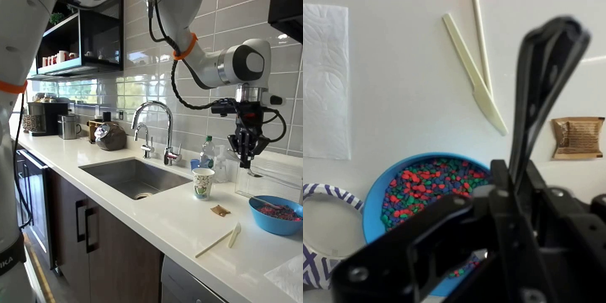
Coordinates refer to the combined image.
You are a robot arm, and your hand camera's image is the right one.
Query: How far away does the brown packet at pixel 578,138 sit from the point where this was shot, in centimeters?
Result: 35.6 centimeters
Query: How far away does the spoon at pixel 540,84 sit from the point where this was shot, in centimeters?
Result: 12.7 centimeters
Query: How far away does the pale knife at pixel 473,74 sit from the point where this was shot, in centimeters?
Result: 34.4 centimeters
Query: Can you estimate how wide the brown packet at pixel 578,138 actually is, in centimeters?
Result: 4.8 centimeters
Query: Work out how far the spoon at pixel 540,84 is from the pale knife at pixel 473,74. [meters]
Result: 0.226 meters
